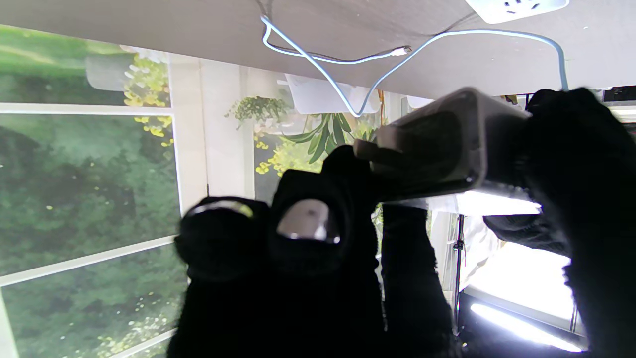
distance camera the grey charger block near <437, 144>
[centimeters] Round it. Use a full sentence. The grey charger block near <437, 144> has a depth from the camera of 7 centimetres.
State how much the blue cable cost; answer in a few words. Can't tell from the photo.
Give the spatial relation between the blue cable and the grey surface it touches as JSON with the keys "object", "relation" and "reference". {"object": "blue cable", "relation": "on", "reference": "grey surface"}
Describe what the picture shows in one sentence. Dark gripper parts hold a shiny, box-like object near a grey surface with a light blue cable and a white power socket block, with a backdrop of greenery and white window frames and a bright light behind.
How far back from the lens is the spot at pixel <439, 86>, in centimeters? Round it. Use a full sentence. The camera depth at the spot at pixel <439, 86> is 59 centimetres.
